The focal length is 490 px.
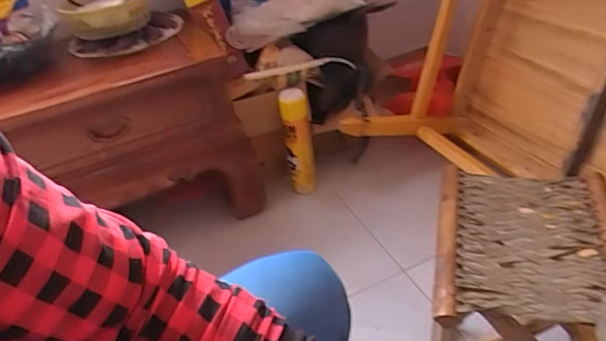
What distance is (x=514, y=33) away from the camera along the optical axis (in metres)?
1.19

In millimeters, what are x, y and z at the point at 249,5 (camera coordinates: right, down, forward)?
(-146, -449, 1312)

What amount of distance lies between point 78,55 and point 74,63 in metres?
0.04

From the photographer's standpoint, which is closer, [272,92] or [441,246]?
[441,246]

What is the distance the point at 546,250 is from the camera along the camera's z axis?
2.243ft

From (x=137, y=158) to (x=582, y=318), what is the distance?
34.21 inches

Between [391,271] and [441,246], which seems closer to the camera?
[441,246]

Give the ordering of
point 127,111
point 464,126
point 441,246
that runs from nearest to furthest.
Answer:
point 441,246
point 127,111
point 464,126

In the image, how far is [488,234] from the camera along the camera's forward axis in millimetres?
714

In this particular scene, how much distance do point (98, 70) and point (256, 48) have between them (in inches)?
15.77

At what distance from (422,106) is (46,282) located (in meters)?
1.17

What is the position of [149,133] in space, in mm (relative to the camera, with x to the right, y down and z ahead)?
(-335, -83, 1067)

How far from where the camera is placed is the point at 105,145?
1.06 metres

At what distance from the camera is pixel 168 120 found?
1.07 metres

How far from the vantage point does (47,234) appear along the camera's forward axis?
261 millimetres

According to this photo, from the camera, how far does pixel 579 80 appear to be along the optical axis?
1050 millimetres

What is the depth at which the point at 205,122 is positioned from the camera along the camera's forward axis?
43.36 inches

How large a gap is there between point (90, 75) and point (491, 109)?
98.4 cm

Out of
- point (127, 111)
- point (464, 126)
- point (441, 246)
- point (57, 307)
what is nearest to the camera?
point (57, 307)

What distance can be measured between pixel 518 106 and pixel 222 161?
722mm

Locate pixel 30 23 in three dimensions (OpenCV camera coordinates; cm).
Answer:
(-65.1, -35.2, 114.9)

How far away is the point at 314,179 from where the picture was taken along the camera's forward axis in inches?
51.17

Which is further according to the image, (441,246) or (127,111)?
(127,111)
